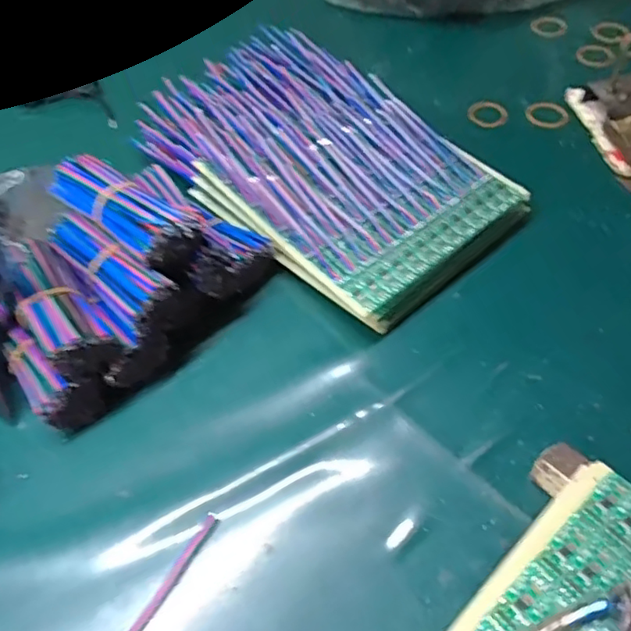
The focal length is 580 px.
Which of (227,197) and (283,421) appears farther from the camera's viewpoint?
(227,197)

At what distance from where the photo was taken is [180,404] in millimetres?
371

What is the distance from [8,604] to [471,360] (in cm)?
30.0

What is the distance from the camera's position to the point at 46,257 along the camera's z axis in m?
0.378

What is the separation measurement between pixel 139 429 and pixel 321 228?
181mm

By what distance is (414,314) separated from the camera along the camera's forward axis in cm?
40.3

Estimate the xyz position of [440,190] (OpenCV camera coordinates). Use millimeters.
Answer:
(93, -92, 432)

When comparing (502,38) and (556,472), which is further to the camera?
(502,38)

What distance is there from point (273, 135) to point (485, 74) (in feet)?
1.235

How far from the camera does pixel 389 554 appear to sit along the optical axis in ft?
1.007

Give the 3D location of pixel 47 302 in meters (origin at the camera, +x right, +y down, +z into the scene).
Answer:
(-0.160, -0.008, 0.347)

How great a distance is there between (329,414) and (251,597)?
0.366 ft

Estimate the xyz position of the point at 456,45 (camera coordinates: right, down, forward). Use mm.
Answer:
(174, -334, 722)

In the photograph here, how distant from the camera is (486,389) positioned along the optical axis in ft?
1.199

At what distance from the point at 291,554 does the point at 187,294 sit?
0.564ft

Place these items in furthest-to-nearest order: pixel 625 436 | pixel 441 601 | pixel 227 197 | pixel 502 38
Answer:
pixel 502 38
pixel 227 197
pixel 625 436
pixel 441 601

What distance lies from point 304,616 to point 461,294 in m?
0.232

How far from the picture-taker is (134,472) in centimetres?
34.4

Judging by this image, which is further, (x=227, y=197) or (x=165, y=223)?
(x=227, y=197)

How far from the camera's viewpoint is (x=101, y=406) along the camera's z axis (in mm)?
370

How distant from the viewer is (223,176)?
0.446 meters

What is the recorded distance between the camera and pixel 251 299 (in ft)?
1.402

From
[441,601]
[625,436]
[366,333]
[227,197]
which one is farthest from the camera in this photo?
[227,197]
